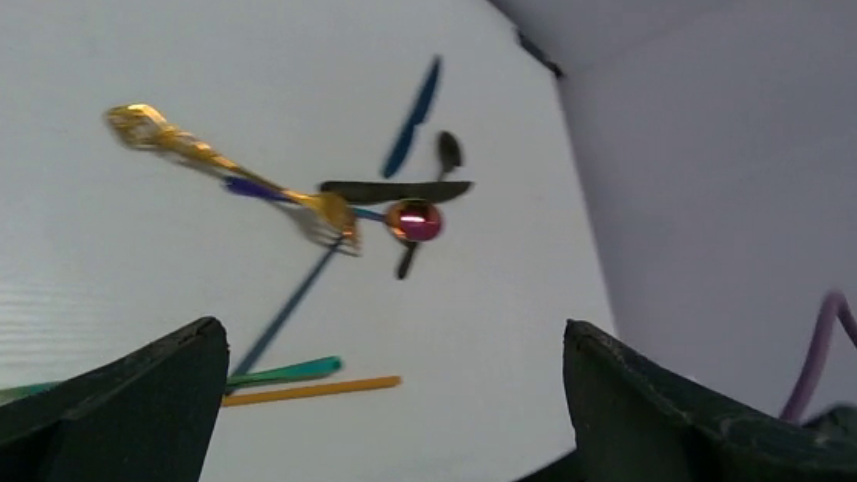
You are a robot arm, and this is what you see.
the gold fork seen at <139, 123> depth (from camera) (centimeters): 34.6
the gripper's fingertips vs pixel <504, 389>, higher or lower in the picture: higher
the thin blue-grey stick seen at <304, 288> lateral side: left
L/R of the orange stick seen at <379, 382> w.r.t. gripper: left
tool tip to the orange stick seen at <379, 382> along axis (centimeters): 13.4
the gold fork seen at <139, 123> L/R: left
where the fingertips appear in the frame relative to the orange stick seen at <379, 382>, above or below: above
